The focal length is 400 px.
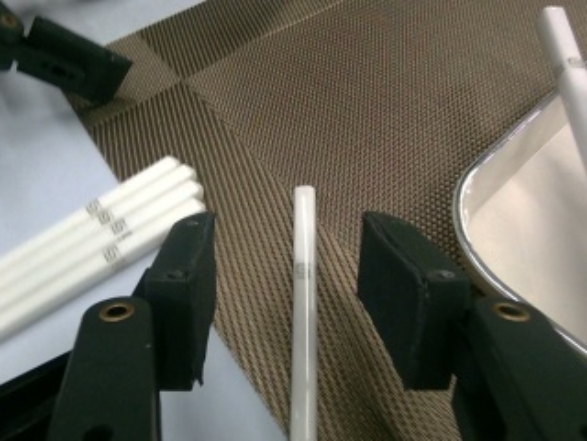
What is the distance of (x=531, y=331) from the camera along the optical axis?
0.211 ft

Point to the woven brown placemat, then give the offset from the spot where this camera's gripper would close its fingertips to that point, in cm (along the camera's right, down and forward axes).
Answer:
[382, 101], offset (3.9, -5.7, 6.0)

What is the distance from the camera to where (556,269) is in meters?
0.129

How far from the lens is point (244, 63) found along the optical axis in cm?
18.8

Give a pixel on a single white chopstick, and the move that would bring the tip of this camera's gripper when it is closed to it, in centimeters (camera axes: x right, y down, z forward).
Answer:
[303, 276], offset (0.5, 1.1, 1.6)

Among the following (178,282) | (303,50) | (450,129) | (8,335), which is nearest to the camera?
(178,282)

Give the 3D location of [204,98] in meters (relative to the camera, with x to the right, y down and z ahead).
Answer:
(-0.040, -0.055, 0.176)

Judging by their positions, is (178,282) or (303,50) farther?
(303,50)

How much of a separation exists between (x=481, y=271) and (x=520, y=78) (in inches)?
4.37

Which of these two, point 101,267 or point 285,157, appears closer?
point 101,267

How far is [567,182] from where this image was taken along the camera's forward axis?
0.146m

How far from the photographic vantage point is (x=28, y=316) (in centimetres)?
11.9

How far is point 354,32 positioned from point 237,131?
3.33 inches

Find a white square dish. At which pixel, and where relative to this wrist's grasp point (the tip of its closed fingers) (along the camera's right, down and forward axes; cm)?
(468, 197), offset (5.5, -1.4, 1.5)

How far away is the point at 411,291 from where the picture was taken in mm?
74

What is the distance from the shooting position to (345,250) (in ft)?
0.447

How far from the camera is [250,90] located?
0.178 m

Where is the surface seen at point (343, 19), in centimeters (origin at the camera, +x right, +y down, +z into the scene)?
(2.5, -10.2, 20.5)

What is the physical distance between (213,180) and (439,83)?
107mm

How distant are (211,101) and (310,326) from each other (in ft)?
0.355
